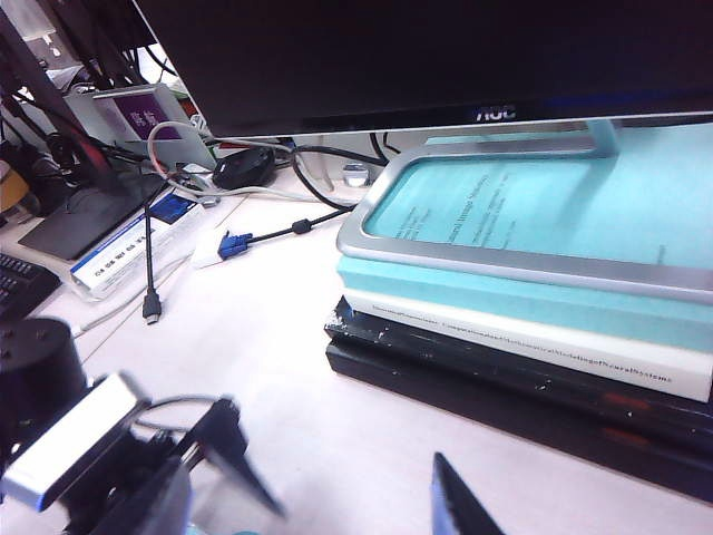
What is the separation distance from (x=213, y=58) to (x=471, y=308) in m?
0.265

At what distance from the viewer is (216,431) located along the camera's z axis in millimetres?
336

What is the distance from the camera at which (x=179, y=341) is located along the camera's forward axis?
55.8 cm

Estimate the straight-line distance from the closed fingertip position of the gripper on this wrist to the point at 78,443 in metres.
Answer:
0.217

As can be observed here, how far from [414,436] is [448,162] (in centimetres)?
23.2

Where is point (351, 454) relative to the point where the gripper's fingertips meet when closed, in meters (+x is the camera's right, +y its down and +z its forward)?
(0.000, 0.106, 0.290)

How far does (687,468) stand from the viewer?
0.279 m

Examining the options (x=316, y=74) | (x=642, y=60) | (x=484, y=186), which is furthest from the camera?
(x=484, y=186)

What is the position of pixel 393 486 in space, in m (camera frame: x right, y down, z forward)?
(0.022, 0.155, 0.356)

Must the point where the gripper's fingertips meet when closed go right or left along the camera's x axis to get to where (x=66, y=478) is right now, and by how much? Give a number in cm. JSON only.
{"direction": "left", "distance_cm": 13.6}

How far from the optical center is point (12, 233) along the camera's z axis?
0.967 meters

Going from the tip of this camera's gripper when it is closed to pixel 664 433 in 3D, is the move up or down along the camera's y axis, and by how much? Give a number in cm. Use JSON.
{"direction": "down", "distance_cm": 5.6}

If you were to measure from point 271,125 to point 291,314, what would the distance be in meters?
0.202

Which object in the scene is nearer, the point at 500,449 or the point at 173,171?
the point at 500,449

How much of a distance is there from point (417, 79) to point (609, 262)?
160 mm

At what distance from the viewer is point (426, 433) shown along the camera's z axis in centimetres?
37.7

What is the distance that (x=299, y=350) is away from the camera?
486mm

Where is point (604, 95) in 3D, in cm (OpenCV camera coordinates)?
(12.6, -8.9, 26.6)

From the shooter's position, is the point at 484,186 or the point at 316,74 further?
the point at 484,186

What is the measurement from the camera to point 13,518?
446mm

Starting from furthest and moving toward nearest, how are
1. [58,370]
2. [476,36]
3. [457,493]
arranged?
[58,370]
[476,36]
[457,493]

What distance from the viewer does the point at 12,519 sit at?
1.462 feet

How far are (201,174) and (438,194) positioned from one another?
51.8 cm

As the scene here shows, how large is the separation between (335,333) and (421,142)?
0.223 m

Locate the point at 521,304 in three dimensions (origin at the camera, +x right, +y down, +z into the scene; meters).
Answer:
(0.101, 0.025, 0.321)

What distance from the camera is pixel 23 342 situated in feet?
1.014

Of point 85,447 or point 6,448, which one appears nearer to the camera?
point 85,447
